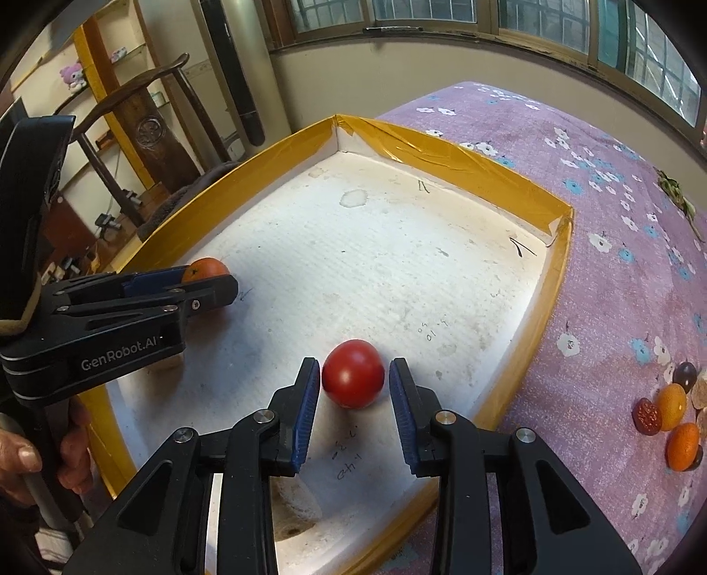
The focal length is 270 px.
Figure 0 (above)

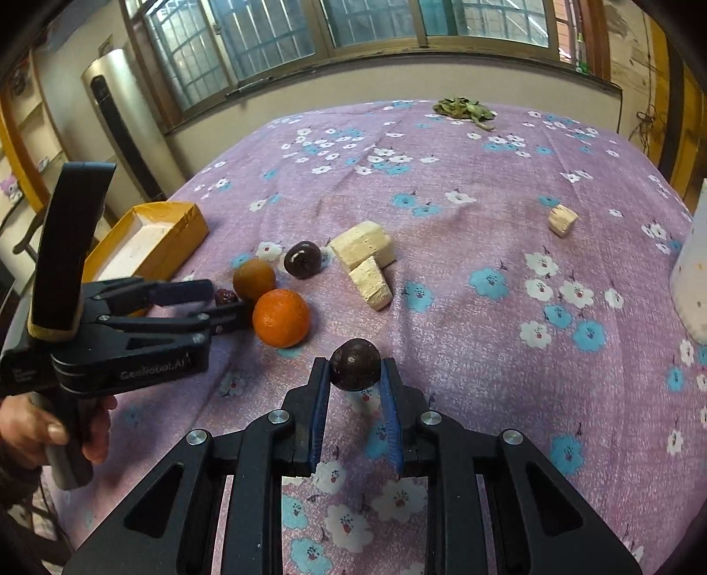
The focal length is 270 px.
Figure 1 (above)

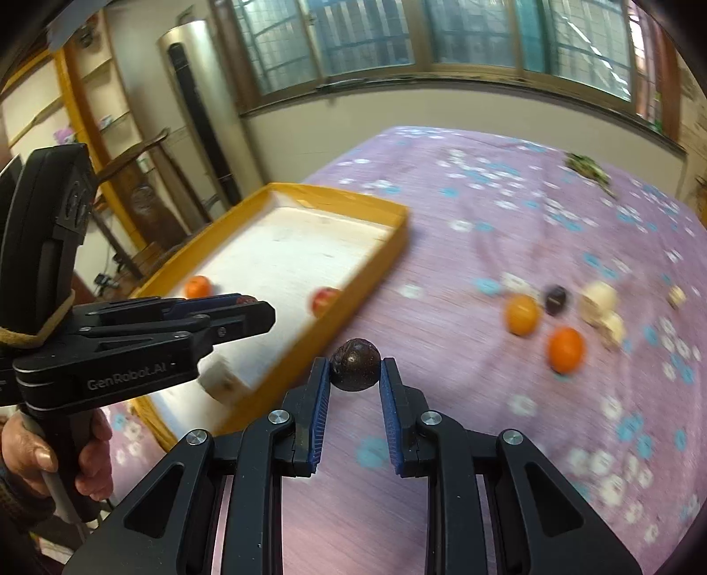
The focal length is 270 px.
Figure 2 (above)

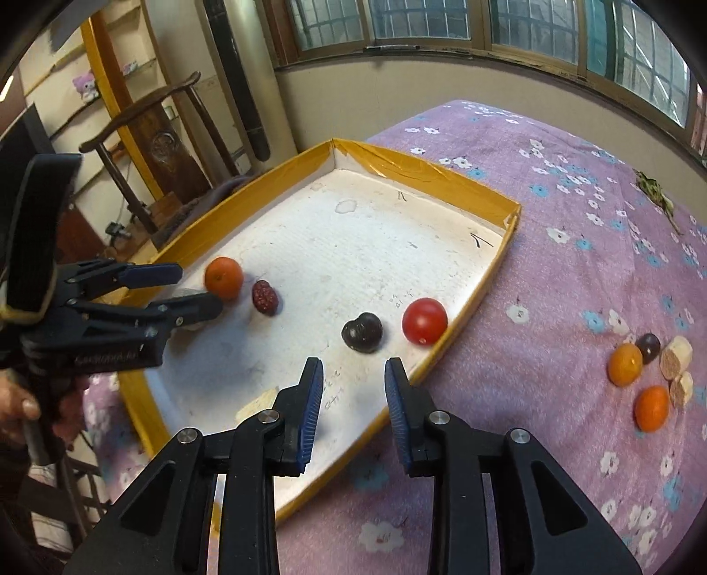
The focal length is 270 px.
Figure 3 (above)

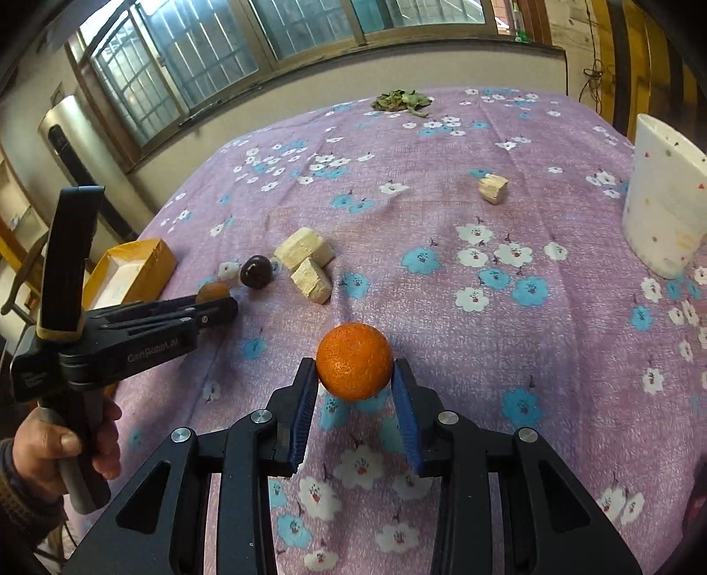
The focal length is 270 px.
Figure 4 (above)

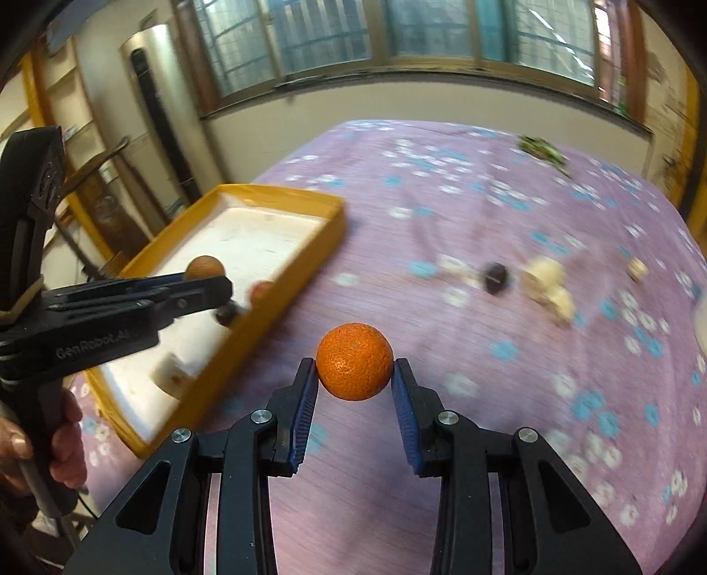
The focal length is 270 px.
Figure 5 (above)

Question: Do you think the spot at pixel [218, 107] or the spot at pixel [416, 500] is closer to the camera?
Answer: the spot at pixel [416, 500]

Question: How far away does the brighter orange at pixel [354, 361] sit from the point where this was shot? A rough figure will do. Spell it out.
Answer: eleven centimetres

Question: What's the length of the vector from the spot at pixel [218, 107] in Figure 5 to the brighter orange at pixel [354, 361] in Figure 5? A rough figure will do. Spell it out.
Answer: two hundred nineteen centimetres

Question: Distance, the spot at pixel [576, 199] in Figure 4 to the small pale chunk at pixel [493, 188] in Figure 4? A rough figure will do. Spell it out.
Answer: nine centimetres

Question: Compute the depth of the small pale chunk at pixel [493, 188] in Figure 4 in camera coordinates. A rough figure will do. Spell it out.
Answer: eighteen centimetres

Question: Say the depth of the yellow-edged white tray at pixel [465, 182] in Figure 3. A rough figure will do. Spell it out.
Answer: twenty-two centimetres

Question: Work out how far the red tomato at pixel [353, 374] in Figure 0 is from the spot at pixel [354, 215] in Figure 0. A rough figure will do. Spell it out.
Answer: thirteen centimetres

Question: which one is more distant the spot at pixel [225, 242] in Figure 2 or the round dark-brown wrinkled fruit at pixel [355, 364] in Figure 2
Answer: the spot at pixel [225, 242] in Figure 2

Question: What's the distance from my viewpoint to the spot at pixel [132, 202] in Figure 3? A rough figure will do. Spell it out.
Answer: fifty-seven centimetres

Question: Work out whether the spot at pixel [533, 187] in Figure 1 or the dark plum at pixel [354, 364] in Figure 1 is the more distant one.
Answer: the spot at pixel [533, 187] in Figure 1

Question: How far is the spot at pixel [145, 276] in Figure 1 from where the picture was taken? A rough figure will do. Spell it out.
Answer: twenty-two centimetres

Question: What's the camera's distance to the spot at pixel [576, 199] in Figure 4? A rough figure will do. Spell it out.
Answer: seventeen centimetres

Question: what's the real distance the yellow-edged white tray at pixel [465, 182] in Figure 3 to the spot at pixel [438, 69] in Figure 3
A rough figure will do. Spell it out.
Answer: one hundred twenty centimetres

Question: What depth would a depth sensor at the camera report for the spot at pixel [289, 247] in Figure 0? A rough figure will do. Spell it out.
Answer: nineteen centimetres

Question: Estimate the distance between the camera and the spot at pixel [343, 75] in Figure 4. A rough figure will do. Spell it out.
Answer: ninety centimetres

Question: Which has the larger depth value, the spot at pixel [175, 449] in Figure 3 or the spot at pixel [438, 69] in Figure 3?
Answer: the spot at pixel [438, 69] in Figure 3

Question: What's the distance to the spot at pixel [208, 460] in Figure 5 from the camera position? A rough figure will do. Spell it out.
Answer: six centimetres

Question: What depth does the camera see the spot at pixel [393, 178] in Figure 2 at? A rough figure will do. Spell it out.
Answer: forty-one centimetres

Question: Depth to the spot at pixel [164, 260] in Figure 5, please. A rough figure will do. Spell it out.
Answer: thirty-two centimetres

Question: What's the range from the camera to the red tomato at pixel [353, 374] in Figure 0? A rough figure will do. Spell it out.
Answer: eleven centimetres

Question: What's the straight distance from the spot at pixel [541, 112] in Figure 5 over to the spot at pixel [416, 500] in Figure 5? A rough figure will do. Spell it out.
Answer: one hundred thirty-five centimetres

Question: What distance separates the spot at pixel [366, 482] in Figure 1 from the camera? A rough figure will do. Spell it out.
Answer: ten centimetres

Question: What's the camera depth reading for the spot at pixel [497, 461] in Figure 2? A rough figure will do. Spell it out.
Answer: six centimetres

